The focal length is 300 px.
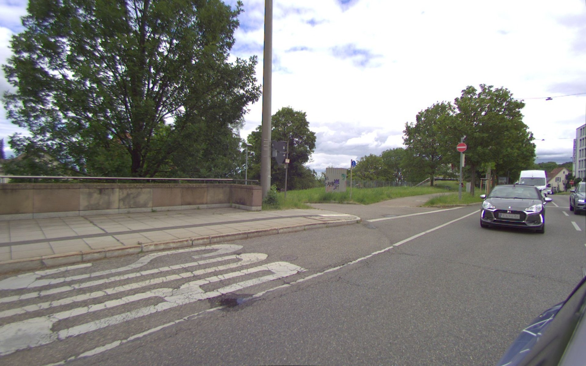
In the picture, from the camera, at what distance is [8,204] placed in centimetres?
753

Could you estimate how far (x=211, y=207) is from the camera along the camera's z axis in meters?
11.3

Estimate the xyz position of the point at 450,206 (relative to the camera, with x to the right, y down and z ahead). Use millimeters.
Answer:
(9101, 1494, 17139)

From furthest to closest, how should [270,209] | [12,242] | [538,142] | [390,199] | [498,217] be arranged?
[538,142] → [390,199] → [270,209] → [498,217] → [12,242]

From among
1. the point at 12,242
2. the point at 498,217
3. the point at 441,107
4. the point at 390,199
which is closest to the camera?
the point at 12,242

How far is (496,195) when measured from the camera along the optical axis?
1026 cm

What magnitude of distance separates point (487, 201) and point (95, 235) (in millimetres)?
11202

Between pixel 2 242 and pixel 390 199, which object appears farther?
pixel 390 199

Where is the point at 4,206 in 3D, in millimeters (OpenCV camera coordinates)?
(-7030, 656, 7493)

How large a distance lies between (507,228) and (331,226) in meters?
5.70

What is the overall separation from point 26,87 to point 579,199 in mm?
24576

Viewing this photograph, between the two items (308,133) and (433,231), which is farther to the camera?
(308,133)

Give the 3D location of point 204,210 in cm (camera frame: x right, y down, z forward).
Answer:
(-295, 103, 1055)

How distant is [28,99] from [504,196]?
18263 mm

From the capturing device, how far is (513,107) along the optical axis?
23466 mm

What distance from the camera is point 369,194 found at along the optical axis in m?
21.1

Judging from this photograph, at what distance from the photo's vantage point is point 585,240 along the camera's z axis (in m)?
7.86

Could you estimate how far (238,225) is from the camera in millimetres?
7761

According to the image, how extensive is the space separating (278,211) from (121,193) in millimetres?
5026

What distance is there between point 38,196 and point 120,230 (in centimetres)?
320

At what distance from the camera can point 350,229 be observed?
879cm

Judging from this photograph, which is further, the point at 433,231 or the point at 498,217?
the point at 498,217

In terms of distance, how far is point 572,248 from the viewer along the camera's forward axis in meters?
6.87
